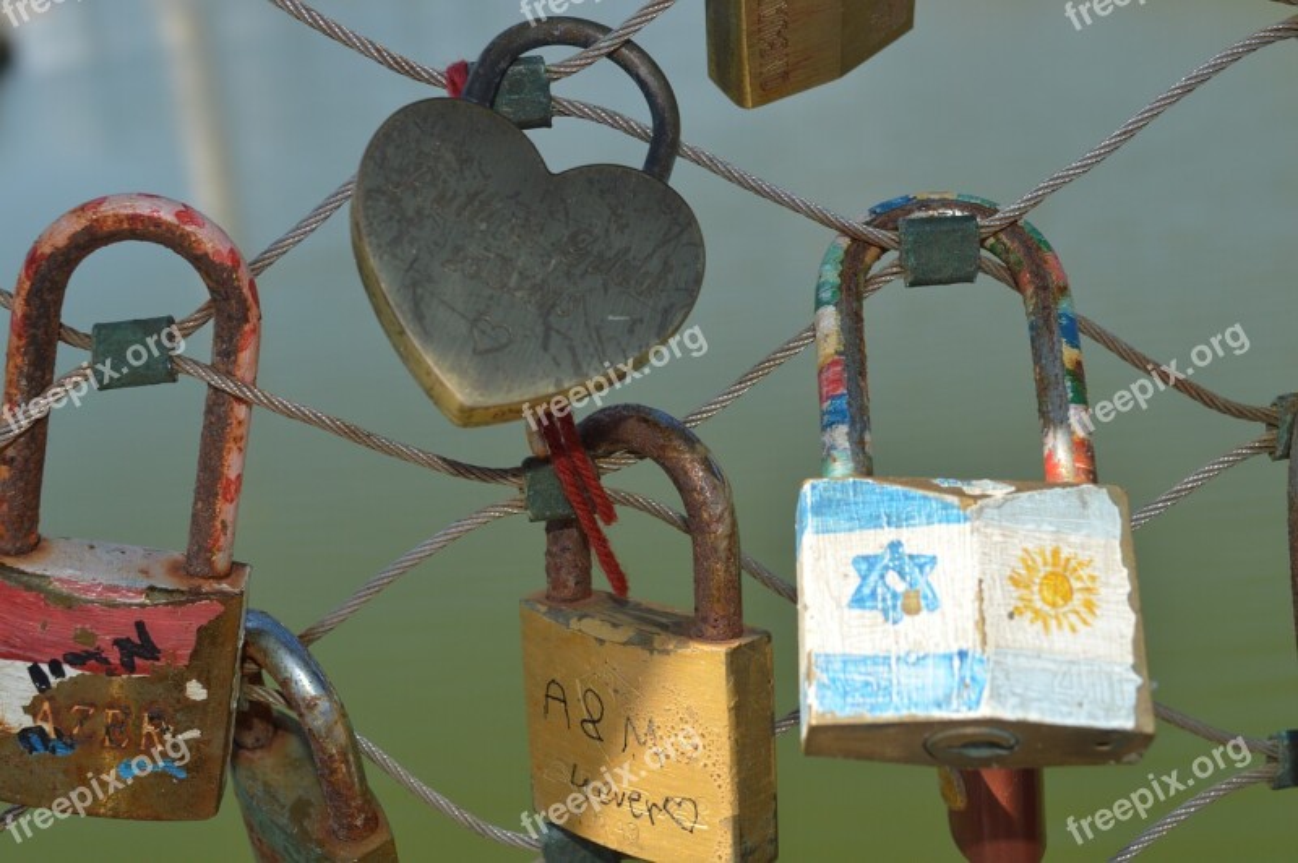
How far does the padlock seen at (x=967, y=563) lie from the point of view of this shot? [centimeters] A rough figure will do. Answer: 35 cm
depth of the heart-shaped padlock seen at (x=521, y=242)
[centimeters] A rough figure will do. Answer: 38 cm
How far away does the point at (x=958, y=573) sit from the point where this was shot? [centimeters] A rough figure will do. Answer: 35 cm
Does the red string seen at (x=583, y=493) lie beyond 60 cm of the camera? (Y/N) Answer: N
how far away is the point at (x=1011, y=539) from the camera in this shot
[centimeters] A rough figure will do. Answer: 35 cm
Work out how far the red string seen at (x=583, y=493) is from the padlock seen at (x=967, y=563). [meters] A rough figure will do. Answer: 0.08 m
